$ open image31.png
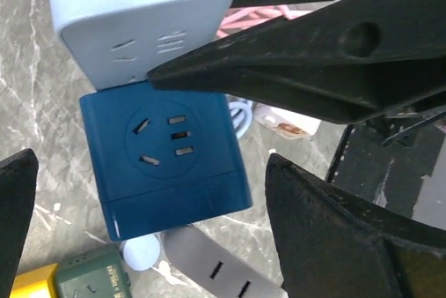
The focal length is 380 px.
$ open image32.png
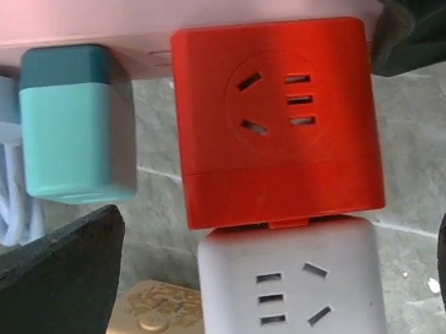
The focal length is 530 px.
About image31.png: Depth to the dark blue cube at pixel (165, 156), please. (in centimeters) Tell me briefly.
14.7 centimetres, roughly.
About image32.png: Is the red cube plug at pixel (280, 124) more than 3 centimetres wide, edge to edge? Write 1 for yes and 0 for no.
1
